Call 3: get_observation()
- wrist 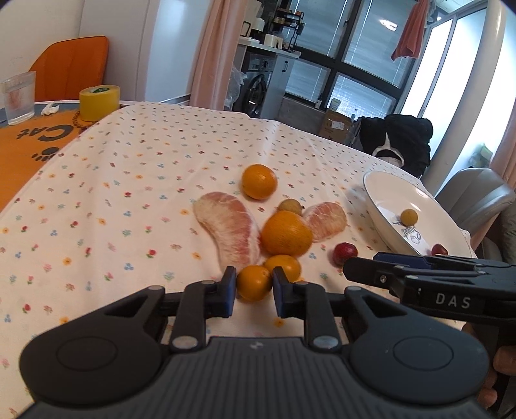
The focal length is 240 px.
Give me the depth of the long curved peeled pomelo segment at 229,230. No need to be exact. 8 inches
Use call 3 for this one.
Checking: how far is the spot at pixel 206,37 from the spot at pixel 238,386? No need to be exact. 47 inches
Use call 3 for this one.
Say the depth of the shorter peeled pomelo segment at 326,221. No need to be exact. 9 inches
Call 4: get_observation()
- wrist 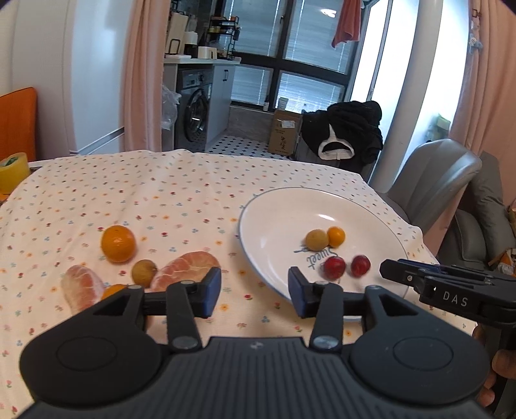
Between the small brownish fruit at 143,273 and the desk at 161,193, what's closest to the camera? the small brownish fruit
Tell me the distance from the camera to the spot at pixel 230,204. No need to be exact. 13 inches
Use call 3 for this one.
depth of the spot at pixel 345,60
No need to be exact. 83 inches
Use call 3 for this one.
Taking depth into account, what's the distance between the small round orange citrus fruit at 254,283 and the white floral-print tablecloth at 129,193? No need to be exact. 6 inches
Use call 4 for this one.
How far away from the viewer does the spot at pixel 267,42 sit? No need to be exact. 85 inches
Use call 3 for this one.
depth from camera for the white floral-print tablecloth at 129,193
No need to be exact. 8 inches
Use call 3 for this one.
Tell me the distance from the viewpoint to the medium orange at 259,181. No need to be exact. 10 inches
